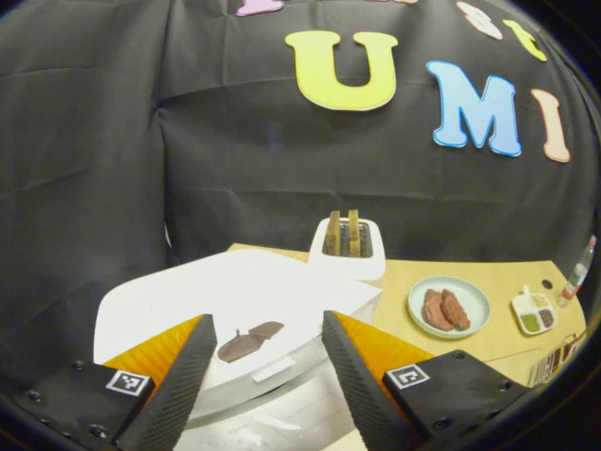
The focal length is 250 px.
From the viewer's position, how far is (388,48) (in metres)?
0.50

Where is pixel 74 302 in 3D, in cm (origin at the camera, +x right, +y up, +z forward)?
(-72.7, -31.7, 50.3)

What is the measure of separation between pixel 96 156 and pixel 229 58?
589 millimetres

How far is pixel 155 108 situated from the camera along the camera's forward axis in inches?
28.42

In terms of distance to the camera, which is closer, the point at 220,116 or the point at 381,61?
the point at 381,61

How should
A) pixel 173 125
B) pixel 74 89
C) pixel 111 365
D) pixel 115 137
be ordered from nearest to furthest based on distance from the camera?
1. pixel 111 365
2. pixel 74 89
3. pixel 115 137
4. pixel 173 125

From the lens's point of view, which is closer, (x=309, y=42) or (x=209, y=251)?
(x=309, y=42)

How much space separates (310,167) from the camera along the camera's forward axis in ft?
2.31

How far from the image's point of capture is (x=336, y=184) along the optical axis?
2.333 feet

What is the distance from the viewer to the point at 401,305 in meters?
0.49

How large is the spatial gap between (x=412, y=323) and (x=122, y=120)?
3.543 ft

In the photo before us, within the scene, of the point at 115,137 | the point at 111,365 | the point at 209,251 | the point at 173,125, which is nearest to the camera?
the point at 111,365

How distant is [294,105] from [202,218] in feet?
1.84

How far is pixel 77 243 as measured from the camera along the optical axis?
0.52 meters

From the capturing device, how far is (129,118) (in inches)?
24.58

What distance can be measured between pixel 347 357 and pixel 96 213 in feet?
2.76

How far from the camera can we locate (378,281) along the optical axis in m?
0.36

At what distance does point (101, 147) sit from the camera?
0.55 metres

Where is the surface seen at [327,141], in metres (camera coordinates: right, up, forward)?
(0.085, 0.274, 0.666)

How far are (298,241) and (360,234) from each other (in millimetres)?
352

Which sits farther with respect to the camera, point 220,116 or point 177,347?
point 220,116

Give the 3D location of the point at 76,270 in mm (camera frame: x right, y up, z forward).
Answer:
(-704, -185, 517)

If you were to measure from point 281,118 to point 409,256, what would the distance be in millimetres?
637
